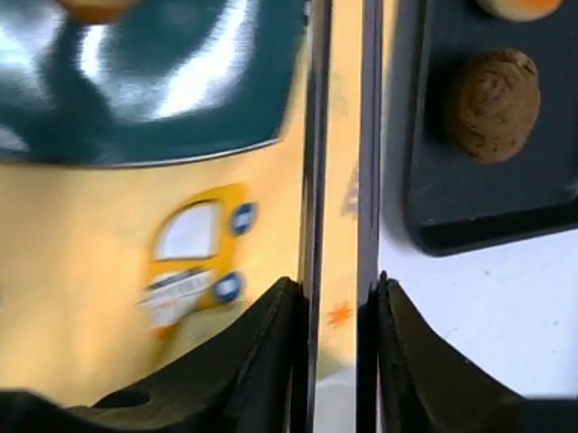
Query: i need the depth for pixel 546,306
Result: Depth: 0.513 meters.
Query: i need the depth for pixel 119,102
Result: Depth: 0.267 meters.
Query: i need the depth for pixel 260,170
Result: Depth: 0.324 meters.
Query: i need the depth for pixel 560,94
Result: Depth: 0.445 meters.
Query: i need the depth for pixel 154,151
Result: Depth: 0.279 meters.
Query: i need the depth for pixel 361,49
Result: Depth: 0.338 meters.
